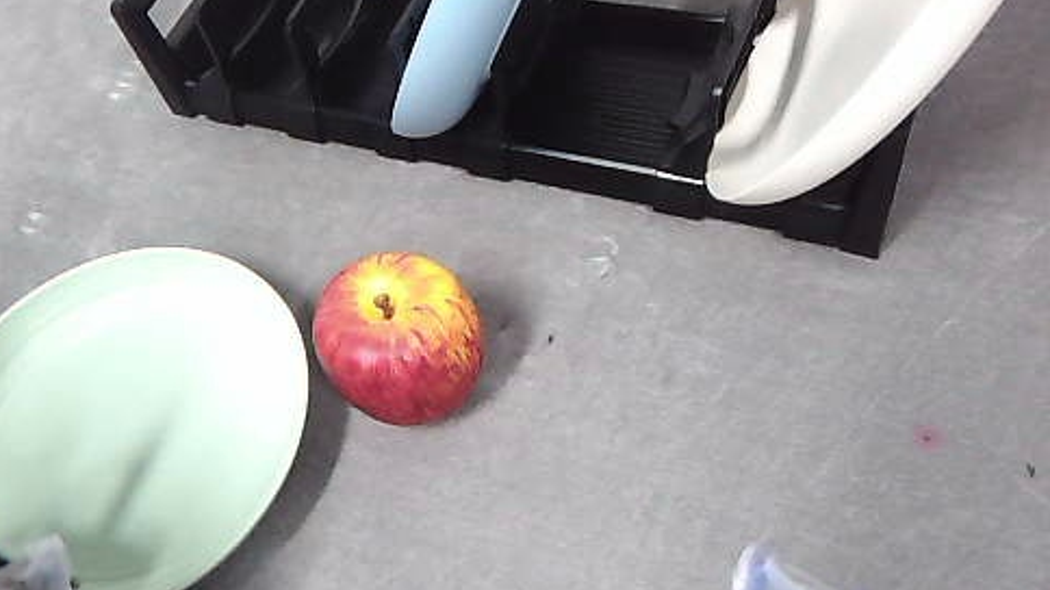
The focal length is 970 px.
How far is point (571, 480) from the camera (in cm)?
41.8
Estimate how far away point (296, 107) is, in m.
0.536
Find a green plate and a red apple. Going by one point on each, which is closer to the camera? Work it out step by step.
Green plate: at (120, 417), depth ≈ 49.1 cm
Red apple: at (400, 335), depth ≈ 40.1 cm
Depths: 40.1 < 49.1
Closer: red apple
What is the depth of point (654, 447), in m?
0.416
